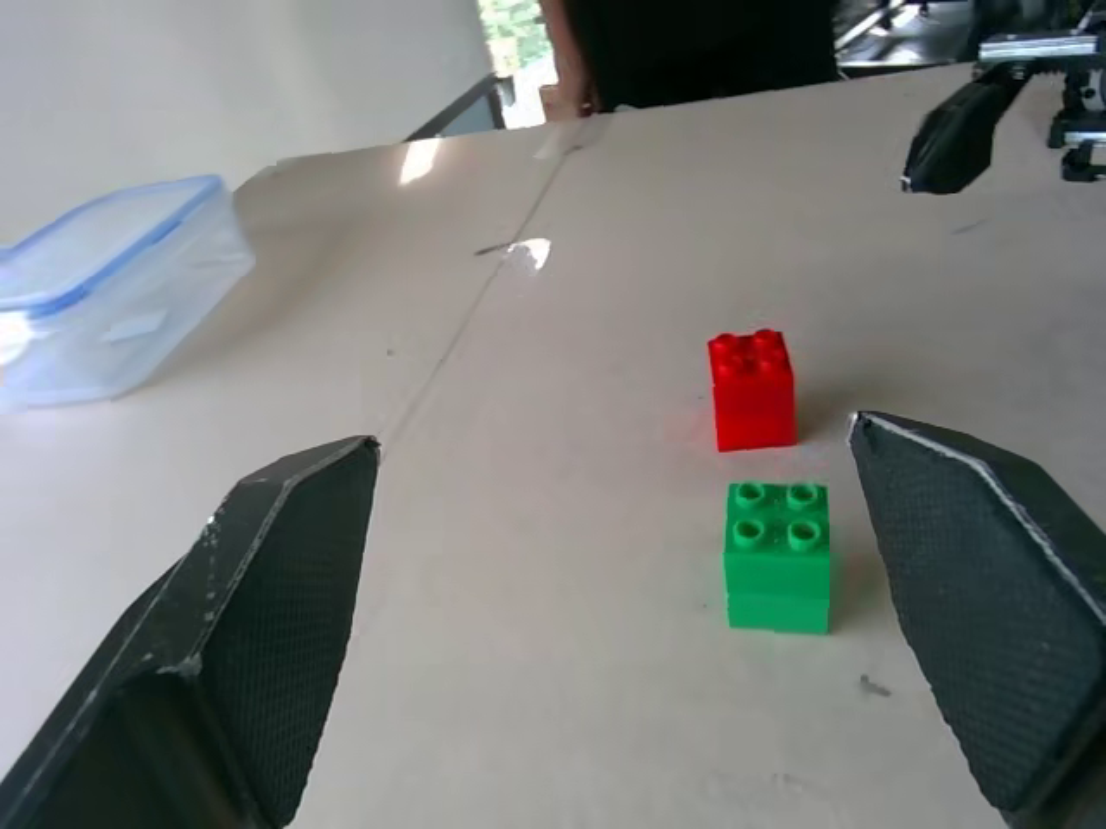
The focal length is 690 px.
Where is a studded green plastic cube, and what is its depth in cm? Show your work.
Pixel: (778, 562)
Edges: (775, 630), (780, 487)
Size in pixels = √((780 − 775)² + (630 − 487)²) = 143 px
Actual size ≈ 4.6 cm
Distance = focal length × actual size ÷ size in pixels = 690 × 4.6 ÷ 143 = 22.2 cm
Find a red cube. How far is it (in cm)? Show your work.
Pixel: (750, 367)
Edges: (748, 335), (758, 447)
Size in pixels = √((758 − 748)² + (447 − 335)²) = 112 px
Actual size ≈ 4.7 cm
Distance = focal length × actual size ÷ size in pixels = 690 × 4.7 ÷ 112 = 29.0 cm
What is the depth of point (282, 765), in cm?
6.9
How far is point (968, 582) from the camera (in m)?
0.07
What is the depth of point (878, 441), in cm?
9.5
